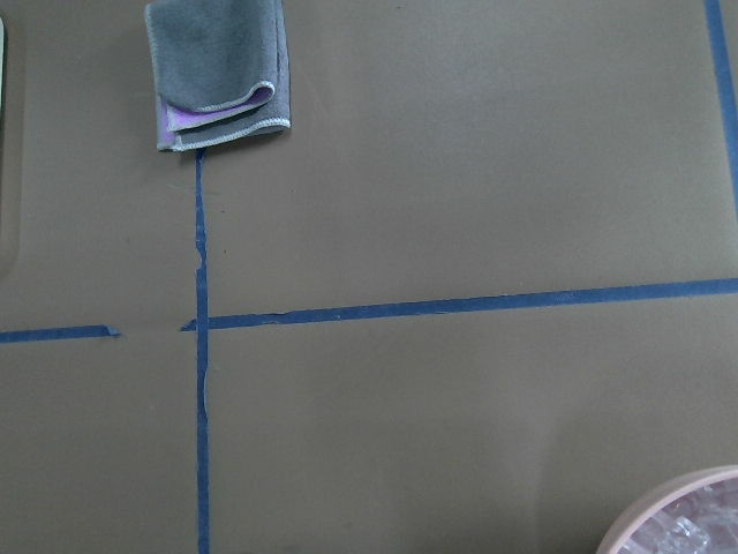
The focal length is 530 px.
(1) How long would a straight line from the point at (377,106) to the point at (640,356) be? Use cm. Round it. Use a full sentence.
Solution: Going straight from the point at (377,106) to the point at (640,356) covers 27 cm.
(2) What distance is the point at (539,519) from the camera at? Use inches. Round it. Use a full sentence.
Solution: The depth of the point at (539,519) is 14 in.
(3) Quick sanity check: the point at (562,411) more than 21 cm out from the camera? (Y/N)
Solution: Y.
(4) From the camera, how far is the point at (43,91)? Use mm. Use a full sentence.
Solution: The point at (43,91) lies at roughly 491 mm from the camera.
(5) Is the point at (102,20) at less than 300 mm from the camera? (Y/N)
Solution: N.
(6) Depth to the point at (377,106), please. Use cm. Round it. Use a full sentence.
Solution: From the viewpoint of this photo, the point at (377,106) is 43 cm away.
